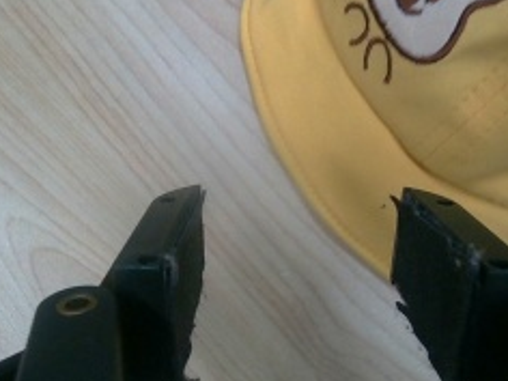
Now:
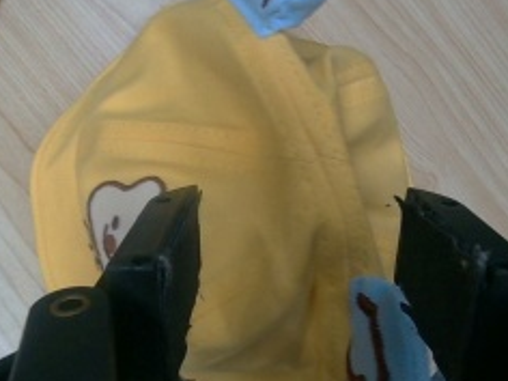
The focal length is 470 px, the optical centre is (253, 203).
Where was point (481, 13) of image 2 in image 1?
out of view
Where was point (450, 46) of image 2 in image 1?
out of view
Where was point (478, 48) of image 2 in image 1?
out of view
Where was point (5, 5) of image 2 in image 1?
out of view
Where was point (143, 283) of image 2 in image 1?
on the gripper
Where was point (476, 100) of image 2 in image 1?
out of view
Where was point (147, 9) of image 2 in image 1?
out of view
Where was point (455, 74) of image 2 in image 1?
out of view
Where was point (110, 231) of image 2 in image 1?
out of view
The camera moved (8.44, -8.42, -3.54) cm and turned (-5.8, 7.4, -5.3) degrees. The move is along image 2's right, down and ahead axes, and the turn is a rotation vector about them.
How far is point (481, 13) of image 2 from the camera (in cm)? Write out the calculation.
Match in image 1: out of view, so can't triangulate
Estimated depth ≈ 32.3 cm
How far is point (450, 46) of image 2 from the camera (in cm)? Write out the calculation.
Match in image 1: out of view, so can't triangulate
Estimated depth ≈ 31.2 cm
